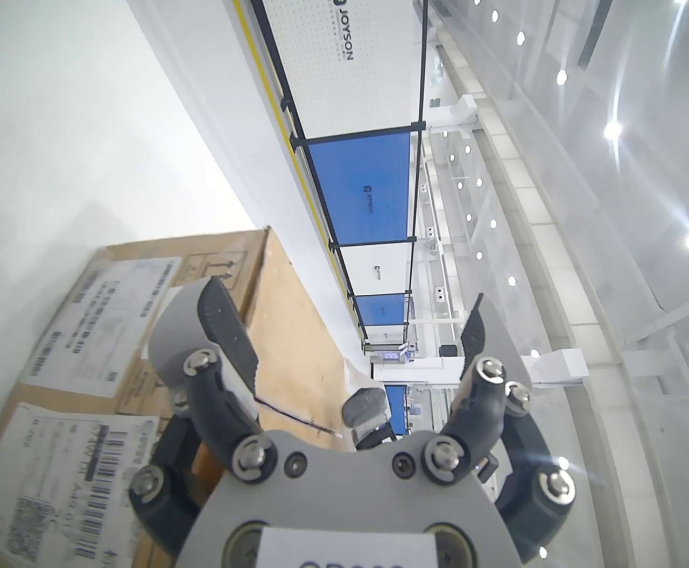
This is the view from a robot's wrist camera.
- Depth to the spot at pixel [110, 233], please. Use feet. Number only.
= 0.7
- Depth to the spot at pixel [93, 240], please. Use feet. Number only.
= 0.7
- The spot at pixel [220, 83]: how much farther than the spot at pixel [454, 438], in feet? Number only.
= 4.2
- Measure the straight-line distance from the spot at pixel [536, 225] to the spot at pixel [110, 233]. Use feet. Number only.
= 19.4
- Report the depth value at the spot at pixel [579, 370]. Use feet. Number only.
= 12.3
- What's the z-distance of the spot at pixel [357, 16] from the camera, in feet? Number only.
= 5.1
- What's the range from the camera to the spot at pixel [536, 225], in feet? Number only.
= 15.4
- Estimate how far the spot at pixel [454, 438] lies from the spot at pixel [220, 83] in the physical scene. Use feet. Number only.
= 6.1
